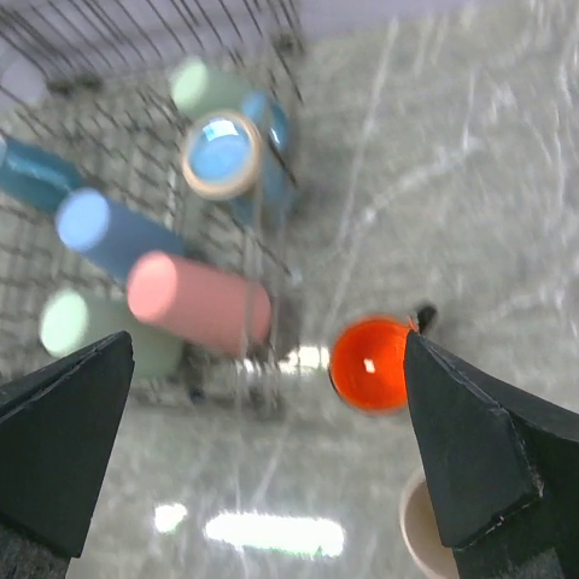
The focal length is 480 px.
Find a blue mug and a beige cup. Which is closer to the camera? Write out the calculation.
Blue mug: pixel (37, 177), depth ≈ 58.6 cm
Beige cup: pixel (434, 560), depth ≈ 35.1 cm
Comparison: 35.1 < 58.6
Closer: beige cup
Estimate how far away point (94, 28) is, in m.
0.635
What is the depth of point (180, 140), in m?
0.669
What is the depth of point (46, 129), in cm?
74.9
